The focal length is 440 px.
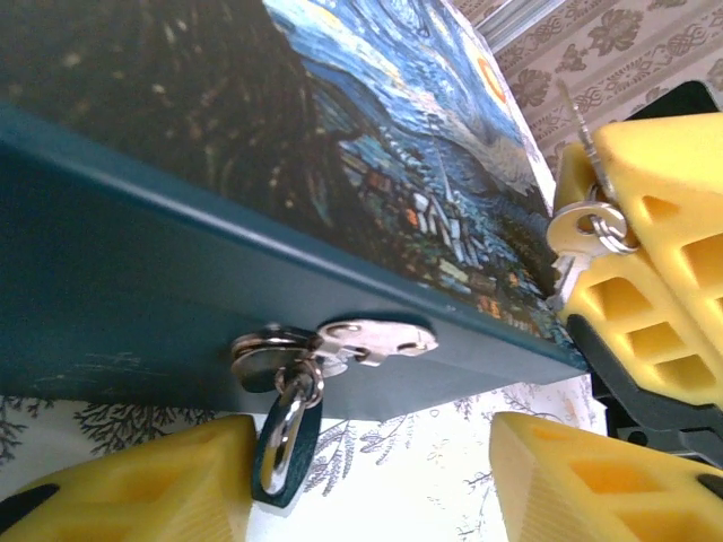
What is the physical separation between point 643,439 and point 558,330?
0.205 ft

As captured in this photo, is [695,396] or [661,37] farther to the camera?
[661,37]

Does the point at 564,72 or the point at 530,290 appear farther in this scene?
the point at 564,72

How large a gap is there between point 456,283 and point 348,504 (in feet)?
0.296

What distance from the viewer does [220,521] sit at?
0.070 meters

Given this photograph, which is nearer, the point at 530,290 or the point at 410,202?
the point at 410,202

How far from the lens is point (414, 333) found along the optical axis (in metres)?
0.069

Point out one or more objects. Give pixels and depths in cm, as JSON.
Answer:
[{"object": "metal hasp", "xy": [367, 339], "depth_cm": 7.0}, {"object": "padlock", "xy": [278, 446], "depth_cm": 7.7}]

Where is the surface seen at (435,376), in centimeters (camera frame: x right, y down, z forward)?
(1.7, 2.6, 10.8)

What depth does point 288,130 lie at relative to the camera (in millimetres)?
56

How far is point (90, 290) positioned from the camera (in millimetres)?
53

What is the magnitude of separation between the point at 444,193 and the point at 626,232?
3.6 centimetres

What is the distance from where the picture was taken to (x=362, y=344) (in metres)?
0.071

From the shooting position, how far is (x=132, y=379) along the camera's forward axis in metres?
0.082

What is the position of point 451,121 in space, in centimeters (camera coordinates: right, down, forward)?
(2.0, -3.5, 10.4)

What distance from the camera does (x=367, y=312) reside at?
0.210 feet

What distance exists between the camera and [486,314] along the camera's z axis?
76 mm

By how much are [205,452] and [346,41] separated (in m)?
0.075
